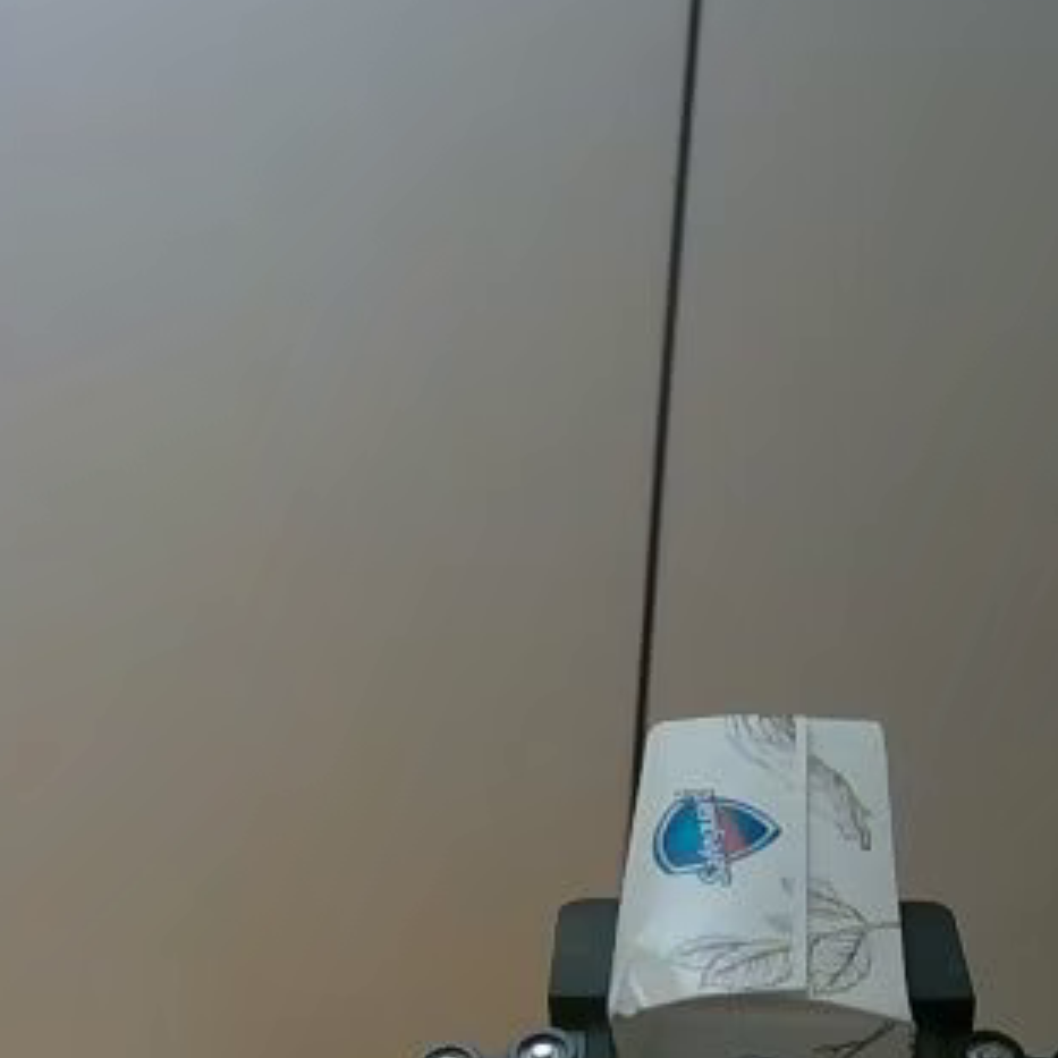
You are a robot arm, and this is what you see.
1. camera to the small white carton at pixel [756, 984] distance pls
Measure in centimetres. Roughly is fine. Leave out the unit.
15
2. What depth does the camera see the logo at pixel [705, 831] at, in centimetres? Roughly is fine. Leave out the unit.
17
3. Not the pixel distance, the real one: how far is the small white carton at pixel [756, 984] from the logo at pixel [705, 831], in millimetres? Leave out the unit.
24
